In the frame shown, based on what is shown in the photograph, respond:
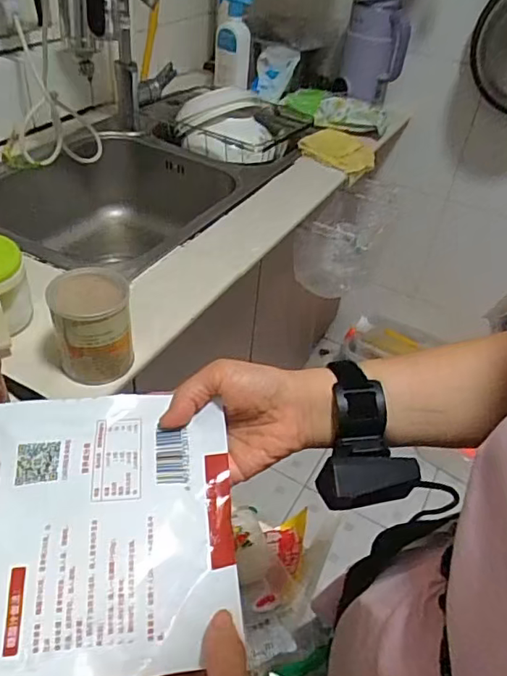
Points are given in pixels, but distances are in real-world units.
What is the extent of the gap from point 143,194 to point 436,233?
0.832 meters

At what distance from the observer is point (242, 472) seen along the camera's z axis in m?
0.387

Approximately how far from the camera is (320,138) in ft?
3.915

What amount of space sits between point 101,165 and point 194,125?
211 millimetres

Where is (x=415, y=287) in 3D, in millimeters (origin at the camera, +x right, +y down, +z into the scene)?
(484, -152, 1659)

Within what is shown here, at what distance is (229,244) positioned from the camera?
0.886 metres

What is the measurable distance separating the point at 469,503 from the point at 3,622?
0.265m

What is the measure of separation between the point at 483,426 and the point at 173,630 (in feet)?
0.827

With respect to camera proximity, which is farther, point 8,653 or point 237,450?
point 237,450

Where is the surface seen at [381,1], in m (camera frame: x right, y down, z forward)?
(0.280, -0.737, 1.219)

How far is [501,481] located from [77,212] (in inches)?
42.32

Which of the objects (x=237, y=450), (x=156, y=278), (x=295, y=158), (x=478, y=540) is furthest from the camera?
(x=295, y=158)

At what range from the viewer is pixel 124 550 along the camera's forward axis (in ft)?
1.070

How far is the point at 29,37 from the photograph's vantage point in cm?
110.3

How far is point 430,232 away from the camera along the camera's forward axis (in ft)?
5.111

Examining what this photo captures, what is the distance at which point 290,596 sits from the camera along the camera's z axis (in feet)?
2.056

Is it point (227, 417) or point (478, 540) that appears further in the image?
point (227, 417)

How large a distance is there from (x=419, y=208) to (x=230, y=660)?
1.438 metres

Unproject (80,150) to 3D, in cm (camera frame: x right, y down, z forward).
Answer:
(-34.6, -37.6, 110.2)

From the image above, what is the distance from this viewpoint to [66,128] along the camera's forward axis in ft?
3.828

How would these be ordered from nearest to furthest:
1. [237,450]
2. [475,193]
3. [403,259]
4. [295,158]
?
1. [237,450]
2. [295,158]
3. [475,193]
4. [403,259]

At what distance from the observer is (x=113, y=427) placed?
38.1cm

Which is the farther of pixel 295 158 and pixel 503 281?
pixel 503 281
